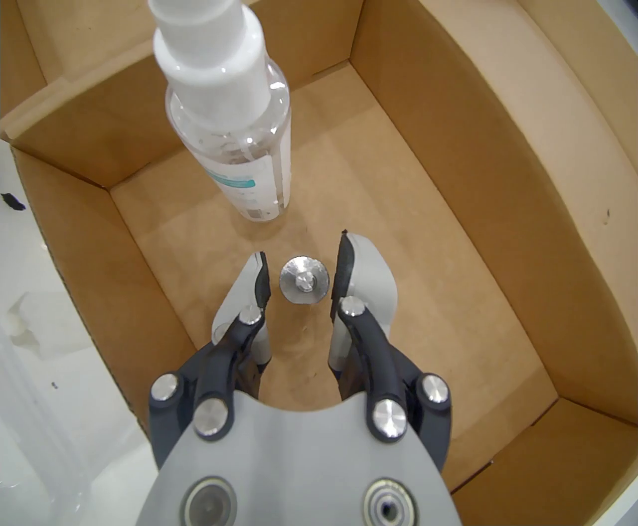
[request] Is the surface at column 144, row 97 in excess of 60 millimeters from the lens?
Options: No | Yes
[reply] Yes
[request] How do the surface at column 530, row 147 and the surface at column 413, row 198 compare, which is closer to the camera?
Options: the surface at column 530, row 147 | the surface at column 413, row 198
[reply] the surface at column 530, row 147
[request] What depth would a depth sensor at the camera report for the surface at column 124, row 330?
Options: 69 millimeters | 45 millimeters | 167 millimeters | 108 millimeters
[reply] 108 millimeters
